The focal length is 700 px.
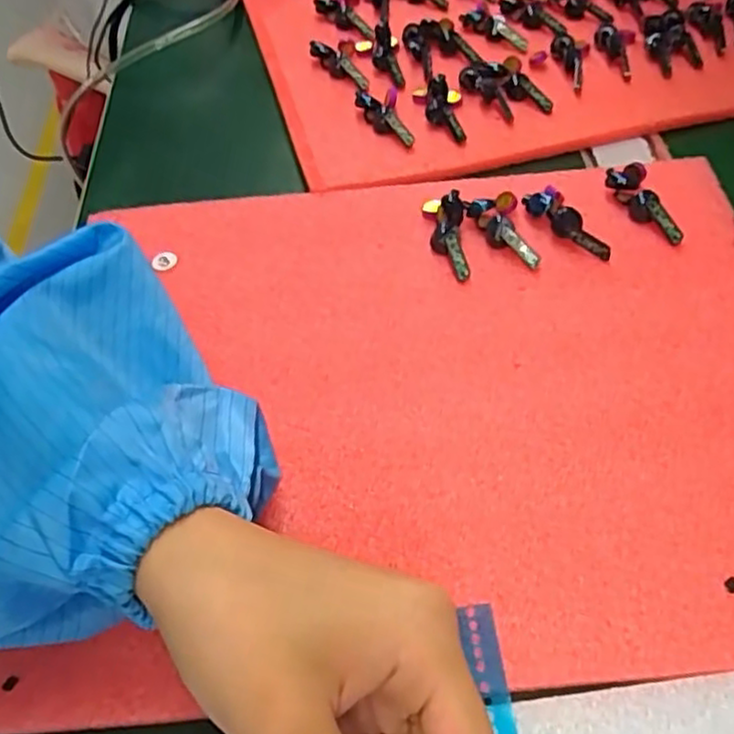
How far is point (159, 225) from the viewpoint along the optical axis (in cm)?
38.1

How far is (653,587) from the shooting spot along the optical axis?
254 mm

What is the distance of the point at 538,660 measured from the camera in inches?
9.53

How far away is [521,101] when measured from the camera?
0.437 m

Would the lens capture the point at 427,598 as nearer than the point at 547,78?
Yes

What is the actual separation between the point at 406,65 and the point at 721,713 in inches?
16.09

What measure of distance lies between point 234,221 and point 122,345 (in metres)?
0.115

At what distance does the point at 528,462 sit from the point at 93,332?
0.625 ft

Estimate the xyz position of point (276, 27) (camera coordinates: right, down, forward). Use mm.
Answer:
(-67, -249, 514)

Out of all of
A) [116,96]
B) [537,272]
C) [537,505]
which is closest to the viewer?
[537,505]

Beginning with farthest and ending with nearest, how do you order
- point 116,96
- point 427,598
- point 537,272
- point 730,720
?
1. point 116,96
2. point 537,272
3. point 730,720
4. point 427,598

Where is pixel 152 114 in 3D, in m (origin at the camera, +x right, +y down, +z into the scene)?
(-0.153, -0.180, 0.499)

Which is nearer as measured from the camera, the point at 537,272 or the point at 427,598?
the point at 427,598

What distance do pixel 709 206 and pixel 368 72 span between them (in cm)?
22.9

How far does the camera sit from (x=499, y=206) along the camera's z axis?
1.224 feet

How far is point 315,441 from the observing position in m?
0.298

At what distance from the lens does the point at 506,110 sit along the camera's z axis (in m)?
0.431

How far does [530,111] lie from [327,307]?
20.1 centimetres

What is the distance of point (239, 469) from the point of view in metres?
0.236

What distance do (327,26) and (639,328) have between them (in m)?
0.331

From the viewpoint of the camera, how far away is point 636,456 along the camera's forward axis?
287mm

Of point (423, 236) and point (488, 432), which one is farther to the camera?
point (423, 236)

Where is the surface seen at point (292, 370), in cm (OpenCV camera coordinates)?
(-3.4, 0.1, 32.1)
